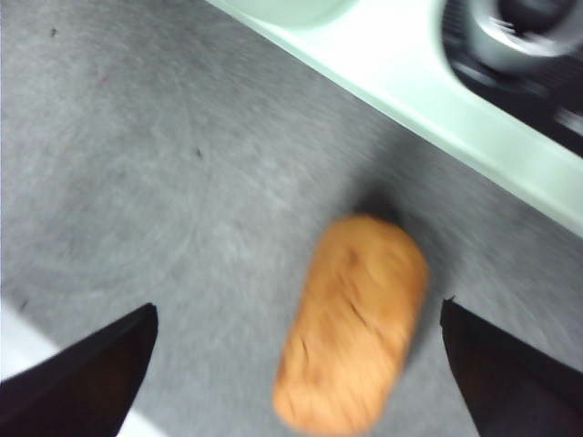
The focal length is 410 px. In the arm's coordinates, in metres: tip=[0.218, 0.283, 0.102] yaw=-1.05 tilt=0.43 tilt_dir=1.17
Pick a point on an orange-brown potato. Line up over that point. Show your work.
Orange-brown potato: at (351, 331)
Spot straight below the gripper: (327, 290)
Gap right in the picture ≈ 0.010 m
Gap up in the picture ≈ -0.015 m
Picture right, in the arm's axes = (cos(yaw), sin(yaw)) = (cos(-1.05), sin(-1.05)) = (0.498, -0.867)
Picture up, in the arm's axes = (-sin(yaw), cos(yaw)) = (0.867, 0.498)
Move = gap right × picture right + gap up × picture up = 0.010 × (0.498, -0.867) + (-0.015) × (0.867, 0.498) = (-0.008, -0.016) m
New position = tip + move = (0.218, 0.283) + (-0.008, -0.016) = (0.210, 0.267) m
Length of the move = √((-0.008)² + (-0.016)²) = 0.018 m
Lined up before the move (within 0.02 m)? 0.018 < 0.02, so yes
